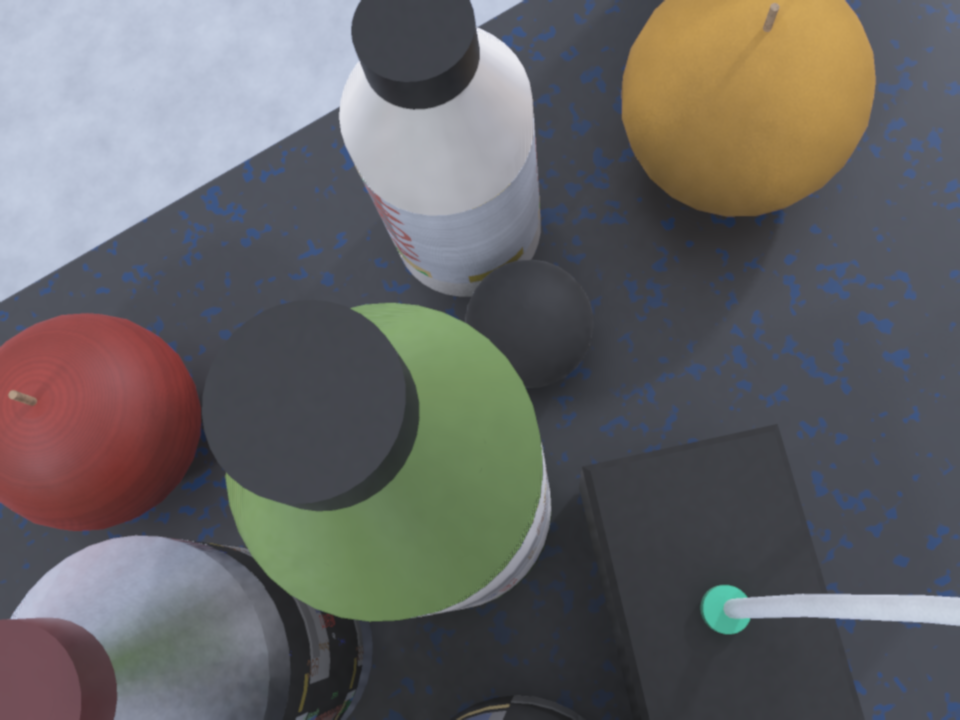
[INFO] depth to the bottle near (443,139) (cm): 23.7
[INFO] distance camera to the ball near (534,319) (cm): 28.6
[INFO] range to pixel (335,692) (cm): 26.2
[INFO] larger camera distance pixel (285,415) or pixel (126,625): pixel (126,625)
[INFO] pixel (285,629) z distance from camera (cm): 21.9
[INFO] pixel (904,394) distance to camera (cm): 31.2
